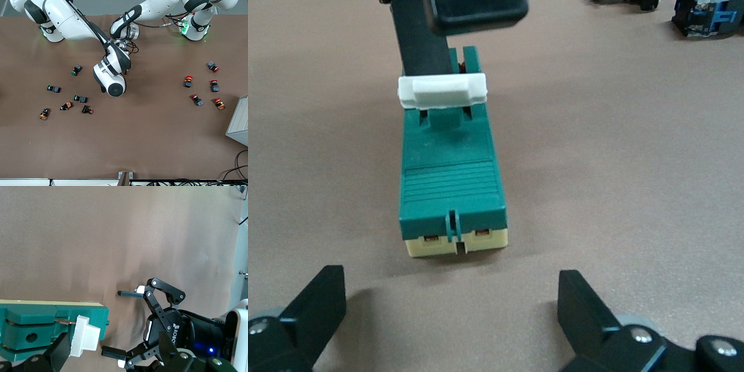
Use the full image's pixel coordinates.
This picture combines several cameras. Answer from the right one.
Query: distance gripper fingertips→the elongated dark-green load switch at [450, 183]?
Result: 1.9in from the fingertips.
